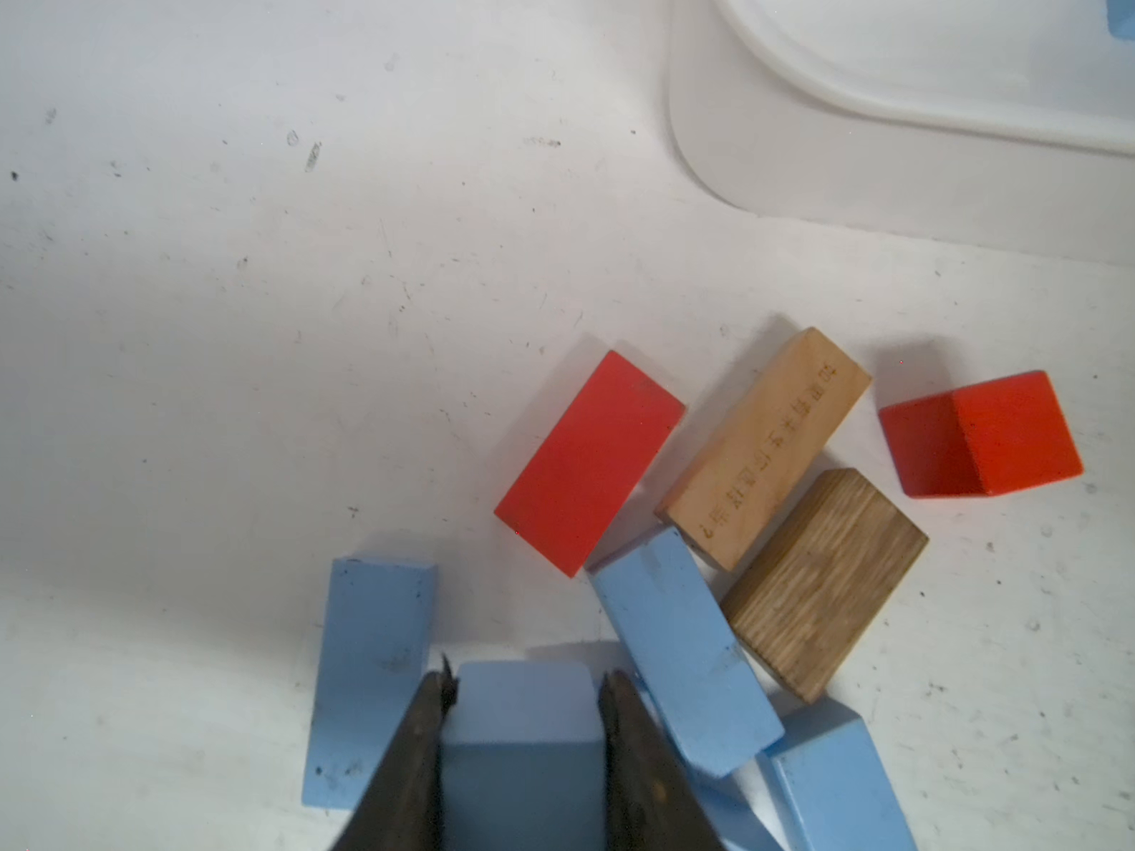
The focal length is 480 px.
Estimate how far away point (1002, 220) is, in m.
0.16
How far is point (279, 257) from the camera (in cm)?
17.0
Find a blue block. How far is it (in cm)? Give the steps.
Location: (522, 750)
Edges: (440, 760), (605, 760)
Apparent size = 605 - 440 = 165 px
Physical size ≈ 2.6 cm
Depth = focal length * physical size / apparent size = 480 * 2.6 / 165 = 7.6 cm
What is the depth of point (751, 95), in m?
0.14
